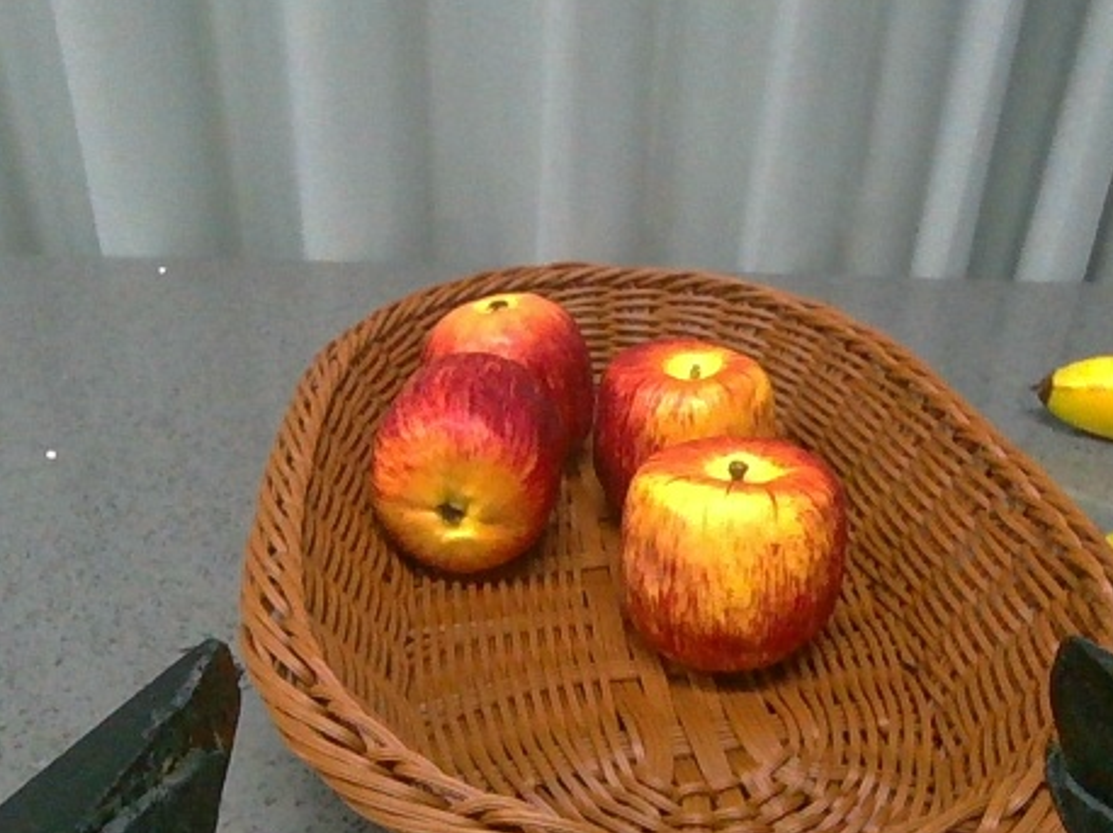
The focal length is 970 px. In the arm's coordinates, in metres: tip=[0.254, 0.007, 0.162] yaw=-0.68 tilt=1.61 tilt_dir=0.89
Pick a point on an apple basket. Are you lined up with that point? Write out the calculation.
Apple basket: pixel (885, 771)
Going straight down, the gripper lands: below the picture
Gap right in the picture: about 0.088 m
Gap up in the picture: about 0.108 m
Picture right, in the arm's axes = (cos(yaw), sin(yaw)) = (cos(-0.68), sin(-0.68)) = (0.778, -0.629)
Picture up, in the arm's axes = (-sin(yaw), cos(yaw)) = (0.629, 0.778)
Move = gap right * picture right + gap up * picture up = 0.088 * (0.778, -0.629) + 0.108 * (0.629, 0.778) = (0.136, 0.029) m
Target = tip + move = (0.254, 0.007) + (0.136, 0.029) = (0.390, 0.036) m
Distance to move = sqrt(0.136^2 + 0.029^2) = 0.139 m
Lined up (within 0.02 m)? 0.139 >= 0.02, so no
